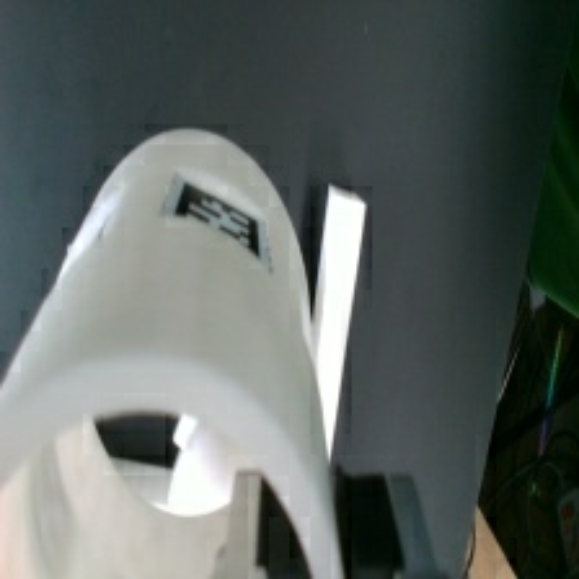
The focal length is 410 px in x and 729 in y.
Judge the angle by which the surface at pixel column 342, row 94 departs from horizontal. 0°
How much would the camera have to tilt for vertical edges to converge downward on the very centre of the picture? 17°
